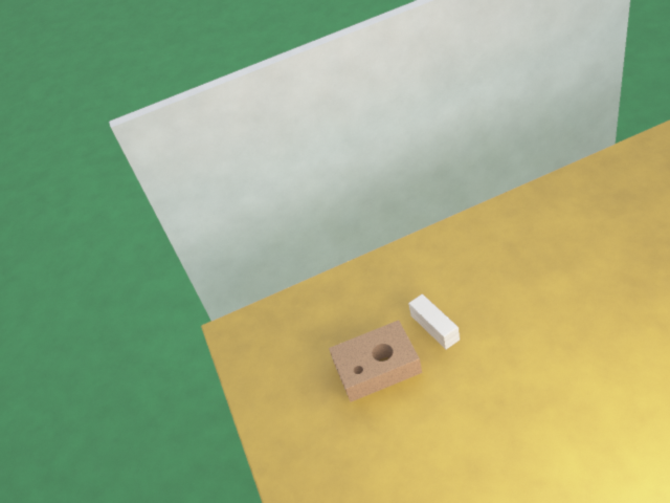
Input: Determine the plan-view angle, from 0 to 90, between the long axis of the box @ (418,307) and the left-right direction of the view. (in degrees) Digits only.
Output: 56
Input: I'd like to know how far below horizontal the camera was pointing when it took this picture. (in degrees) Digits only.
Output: 45
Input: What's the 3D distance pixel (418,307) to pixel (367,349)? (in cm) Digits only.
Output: 10.0
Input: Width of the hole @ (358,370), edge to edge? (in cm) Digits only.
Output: 1.4
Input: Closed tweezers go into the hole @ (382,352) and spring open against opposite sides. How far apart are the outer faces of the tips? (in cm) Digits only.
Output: 3.0
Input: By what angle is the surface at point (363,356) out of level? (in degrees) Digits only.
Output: 0
